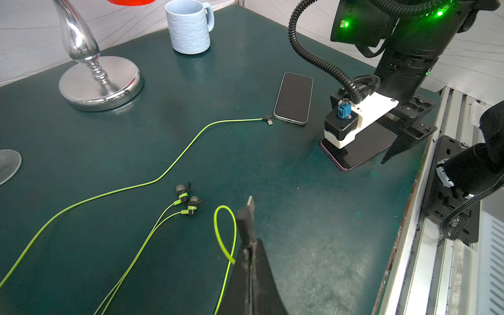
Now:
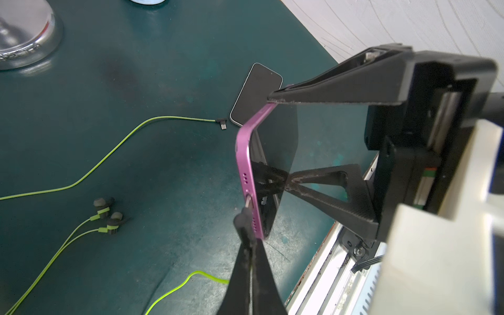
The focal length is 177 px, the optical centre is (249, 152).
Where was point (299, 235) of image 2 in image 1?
[374, 208]
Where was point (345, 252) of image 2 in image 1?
[436, 225]
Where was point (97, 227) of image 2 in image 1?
[179, 210]
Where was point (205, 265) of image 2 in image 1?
[281, 242]
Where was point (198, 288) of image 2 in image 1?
[279, 267]
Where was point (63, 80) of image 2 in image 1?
[145, 109]
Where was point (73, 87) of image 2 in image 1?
[152, 112]
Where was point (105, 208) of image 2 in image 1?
[185, 193]
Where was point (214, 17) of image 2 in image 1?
[245, 51]
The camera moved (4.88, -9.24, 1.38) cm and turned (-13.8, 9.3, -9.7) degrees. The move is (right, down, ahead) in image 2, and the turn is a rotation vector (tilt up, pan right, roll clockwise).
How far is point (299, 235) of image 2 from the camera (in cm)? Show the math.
Same point in image 1: (374, 208)
Lens distortion: small, but non-square pixels can throw off triangulation
Depth ~ 30.0 cm
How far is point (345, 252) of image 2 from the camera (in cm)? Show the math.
Same point in image 1: (436, 225)
Lens distortion: small, but non-square pixels can throw off triangulation
Depth ~ 31.4 cm
